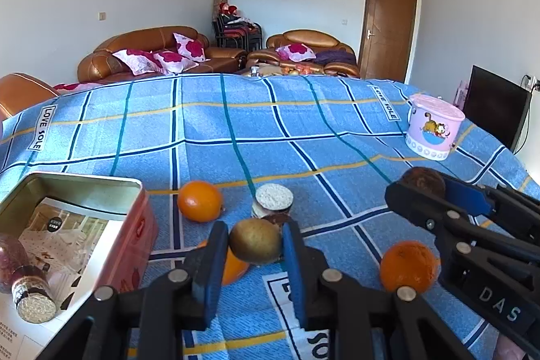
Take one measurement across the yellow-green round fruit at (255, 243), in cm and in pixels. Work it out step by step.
Actual size: about 2.3 cm
Opposite edges: (255, 217), (255, 264)
Apparent size = 264 - 217 = 47 px
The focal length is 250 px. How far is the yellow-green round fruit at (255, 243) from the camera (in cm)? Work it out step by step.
Distance = focal length * actual size / apparent size = 250 * 2.3 / 47 = 12.2 cm
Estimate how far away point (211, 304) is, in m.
0.072
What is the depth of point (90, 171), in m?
0.256
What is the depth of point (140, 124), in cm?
32.5
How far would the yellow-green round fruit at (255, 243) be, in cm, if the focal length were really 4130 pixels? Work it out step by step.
Distance = focal length * actual size / apparent size = 4130 * 2.3 / 47 = 202.1 cm
